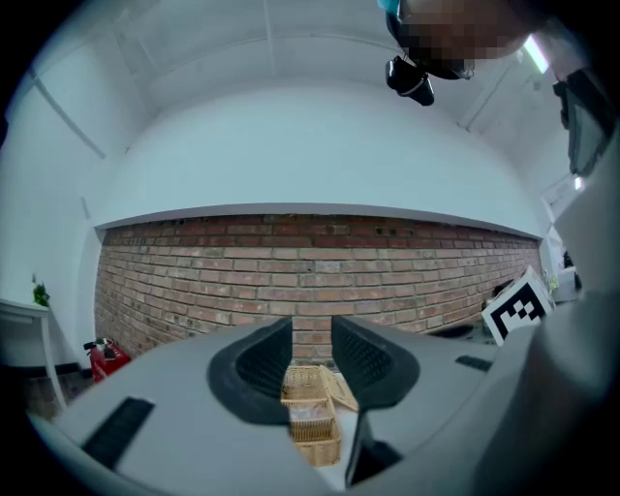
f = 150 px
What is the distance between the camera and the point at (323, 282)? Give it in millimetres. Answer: 590 millimetres
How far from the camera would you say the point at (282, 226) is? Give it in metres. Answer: 0.658 metres
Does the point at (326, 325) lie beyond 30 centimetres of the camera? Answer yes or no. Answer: yes
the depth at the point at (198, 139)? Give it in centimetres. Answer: 65.6 centimetres
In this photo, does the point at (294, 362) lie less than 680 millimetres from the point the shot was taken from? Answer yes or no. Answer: yes
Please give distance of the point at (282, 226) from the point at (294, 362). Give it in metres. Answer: 0.585 metres
